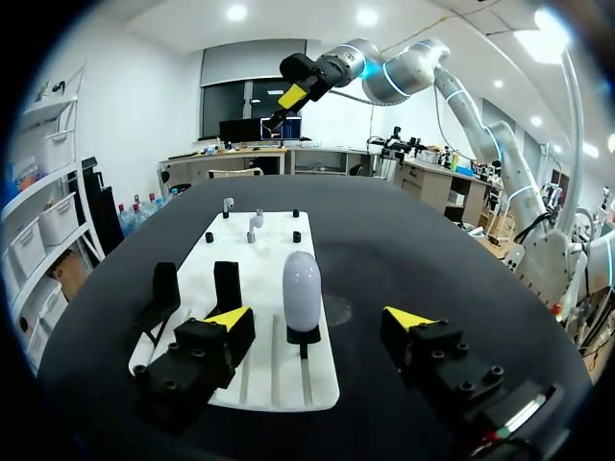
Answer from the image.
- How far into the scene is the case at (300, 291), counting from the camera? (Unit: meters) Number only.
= 0.110
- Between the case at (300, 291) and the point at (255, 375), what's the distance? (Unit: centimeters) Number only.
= 6.7
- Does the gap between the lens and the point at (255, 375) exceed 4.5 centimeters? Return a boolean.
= True
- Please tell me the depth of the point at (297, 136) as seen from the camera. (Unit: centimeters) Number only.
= 227.8
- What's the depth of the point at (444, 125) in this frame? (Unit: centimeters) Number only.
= 228.8
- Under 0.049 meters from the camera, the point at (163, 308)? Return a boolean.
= False
